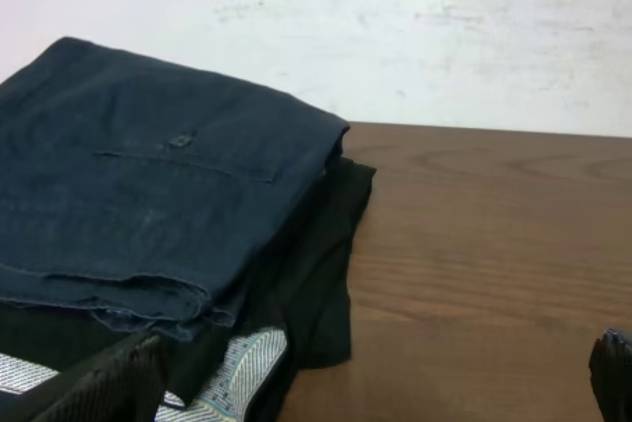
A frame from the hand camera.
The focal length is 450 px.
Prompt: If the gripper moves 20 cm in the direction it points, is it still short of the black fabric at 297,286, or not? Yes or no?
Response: No

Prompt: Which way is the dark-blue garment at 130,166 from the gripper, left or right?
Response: left

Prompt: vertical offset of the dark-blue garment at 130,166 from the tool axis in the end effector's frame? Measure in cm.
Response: down: 3.2

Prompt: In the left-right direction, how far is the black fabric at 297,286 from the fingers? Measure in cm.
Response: left: 5.2

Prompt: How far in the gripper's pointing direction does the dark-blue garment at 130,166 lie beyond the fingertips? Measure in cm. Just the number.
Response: 18.1

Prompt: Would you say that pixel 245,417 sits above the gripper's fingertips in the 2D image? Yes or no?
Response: No

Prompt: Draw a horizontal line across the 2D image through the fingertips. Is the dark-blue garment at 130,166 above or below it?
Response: Above

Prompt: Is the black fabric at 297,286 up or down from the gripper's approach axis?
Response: down

